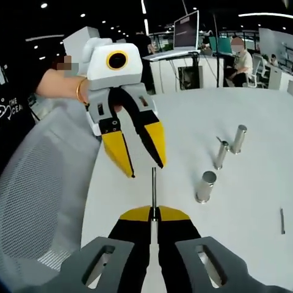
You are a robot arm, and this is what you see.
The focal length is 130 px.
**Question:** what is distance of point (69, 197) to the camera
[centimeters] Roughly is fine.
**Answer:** About 27 cm from the camera.

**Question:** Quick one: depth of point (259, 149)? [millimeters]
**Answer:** About 222 mm from the camera.

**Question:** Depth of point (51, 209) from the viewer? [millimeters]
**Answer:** Point (51, 209) sits about 203 mm away.

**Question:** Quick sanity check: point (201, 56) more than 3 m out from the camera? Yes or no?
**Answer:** No

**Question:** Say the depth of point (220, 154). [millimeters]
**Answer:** 195 mm or so.

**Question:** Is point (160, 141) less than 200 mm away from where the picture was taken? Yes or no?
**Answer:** Yes

